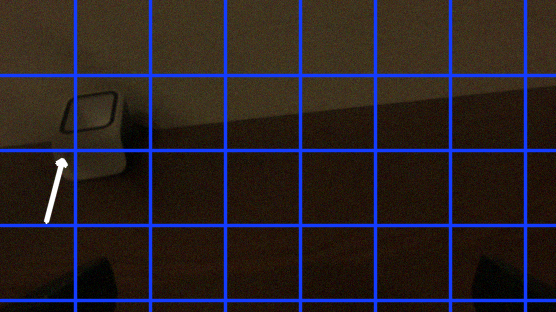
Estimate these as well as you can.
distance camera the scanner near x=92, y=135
The scanner near x=92, y=135 sits about 449 millimeters away.
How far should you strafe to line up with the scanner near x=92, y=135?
255 millimeters left or so.
